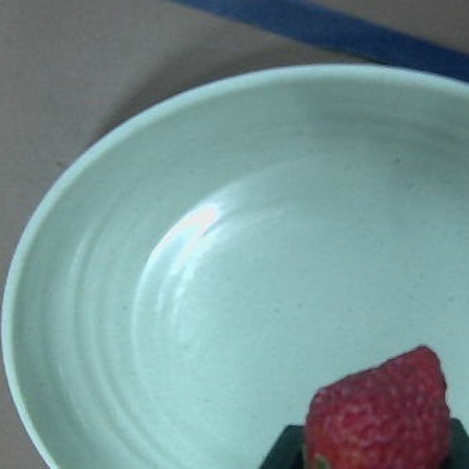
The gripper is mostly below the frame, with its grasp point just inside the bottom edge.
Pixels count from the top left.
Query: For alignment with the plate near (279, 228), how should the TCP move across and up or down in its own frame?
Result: Left 2.4 cm, up 5.1 cm.
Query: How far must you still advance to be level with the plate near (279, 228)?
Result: 3.8 cm.
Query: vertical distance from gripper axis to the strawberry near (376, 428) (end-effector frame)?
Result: Up 1.9 cm.
